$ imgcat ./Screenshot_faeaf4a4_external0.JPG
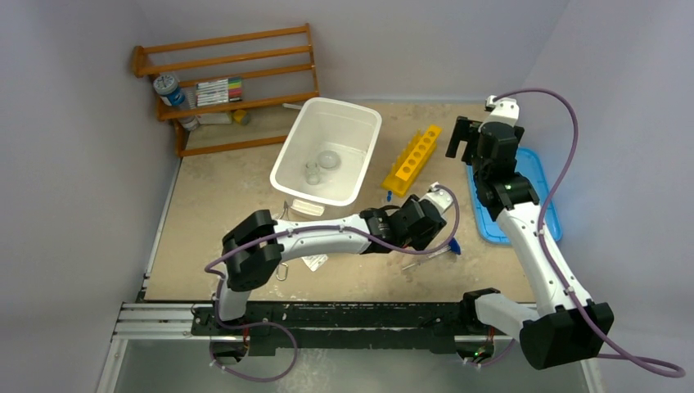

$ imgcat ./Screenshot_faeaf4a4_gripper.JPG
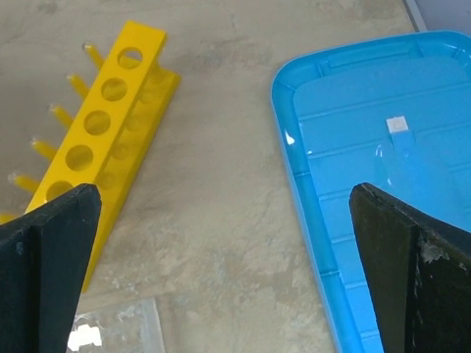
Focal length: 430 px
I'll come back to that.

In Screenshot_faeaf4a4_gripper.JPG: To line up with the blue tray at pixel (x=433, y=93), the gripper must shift right.
